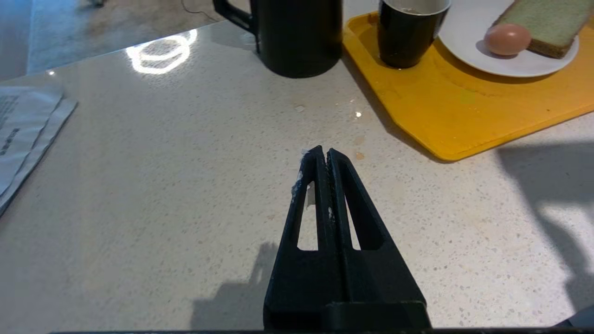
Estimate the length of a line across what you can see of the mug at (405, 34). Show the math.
True size ~ 7.9 cm
Edges: (377, 34), (437, 34)
Size in the image = 437 - 377 = 60 px
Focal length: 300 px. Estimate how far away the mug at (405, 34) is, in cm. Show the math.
Distance from the camera = focal length * true size / size in the image = 300 * 7.9 / 60 = 39.5 cm
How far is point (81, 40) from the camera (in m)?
1.924
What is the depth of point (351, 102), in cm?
43.4
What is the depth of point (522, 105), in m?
0.420
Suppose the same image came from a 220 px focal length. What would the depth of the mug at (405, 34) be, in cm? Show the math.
Distance from the camera = focal length * true size / size in the image = 220 * 7.9 / 60 = 29.0 cm
